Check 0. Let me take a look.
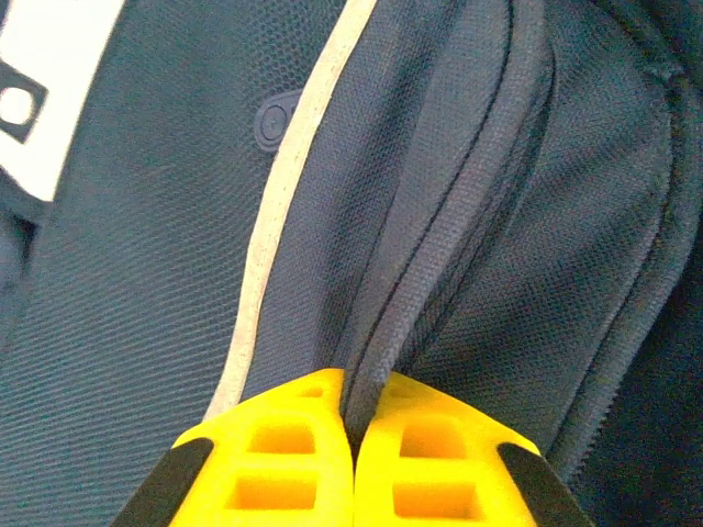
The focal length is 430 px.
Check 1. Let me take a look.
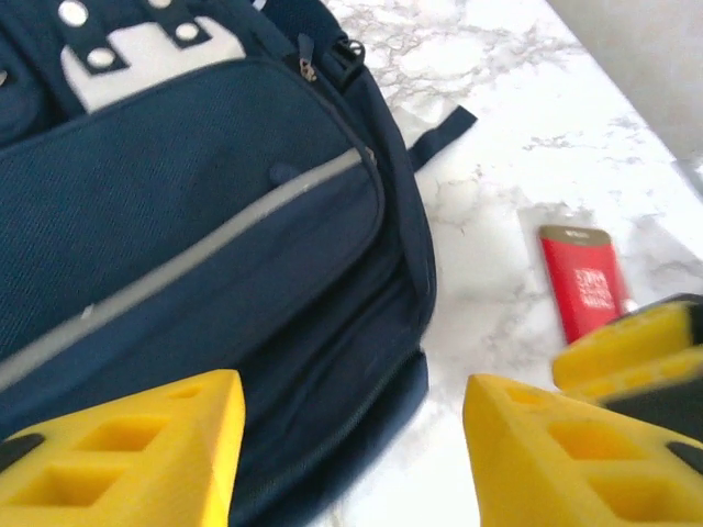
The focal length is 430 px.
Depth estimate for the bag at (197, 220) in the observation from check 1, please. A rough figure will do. ~232 mm
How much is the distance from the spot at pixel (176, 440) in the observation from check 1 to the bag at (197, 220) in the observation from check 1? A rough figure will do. ~184 mm
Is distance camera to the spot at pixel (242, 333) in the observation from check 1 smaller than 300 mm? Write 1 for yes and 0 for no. 1
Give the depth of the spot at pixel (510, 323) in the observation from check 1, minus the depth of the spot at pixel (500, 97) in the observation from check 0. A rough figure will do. 272 mm
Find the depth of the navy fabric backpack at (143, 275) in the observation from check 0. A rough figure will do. ~132 mm
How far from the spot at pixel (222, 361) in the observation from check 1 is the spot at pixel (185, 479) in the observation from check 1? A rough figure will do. ~149 mm
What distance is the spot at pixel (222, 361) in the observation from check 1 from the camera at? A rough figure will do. ~210 mm
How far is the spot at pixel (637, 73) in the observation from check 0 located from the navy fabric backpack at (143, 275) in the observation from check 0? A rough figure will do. ~141 mm
